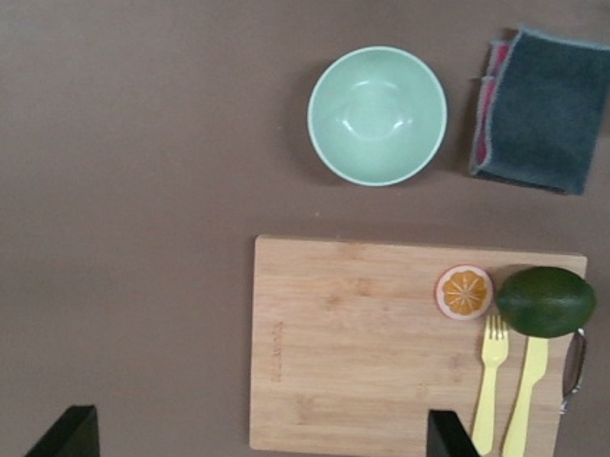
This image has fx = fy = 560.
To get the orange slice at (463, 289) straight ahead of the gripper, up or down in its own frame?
Down
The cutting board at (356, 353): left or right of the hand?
Right
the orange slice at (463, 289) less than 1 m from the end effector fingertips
Yes
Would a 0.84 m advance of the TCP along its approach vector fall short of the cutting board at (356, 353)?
No
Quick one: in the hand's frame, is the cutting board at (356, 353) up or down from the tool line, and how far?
Down by 0.128 m
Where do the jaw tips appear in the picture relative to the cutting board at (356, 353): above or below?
Below
